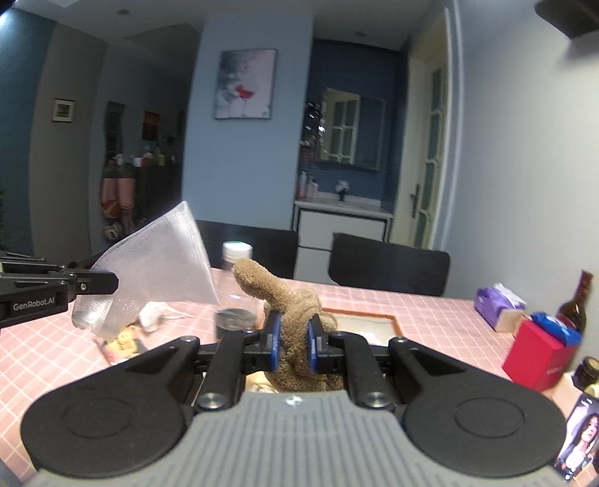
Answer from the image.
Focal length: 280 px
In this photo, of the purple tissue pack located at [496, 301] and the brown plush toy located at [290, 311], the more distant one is the purple tissue pack.
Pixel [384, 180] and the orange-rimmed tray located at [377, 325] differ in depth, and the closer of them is the orange-rimmed tray located at [377, 325].
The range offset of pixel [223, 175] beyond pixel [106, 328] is 6 feet.
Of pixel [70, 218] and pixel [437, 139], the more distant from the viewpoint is pixel [70, 218].
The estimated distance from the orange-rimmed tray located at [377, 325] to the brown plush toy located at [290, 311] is 1 foot.
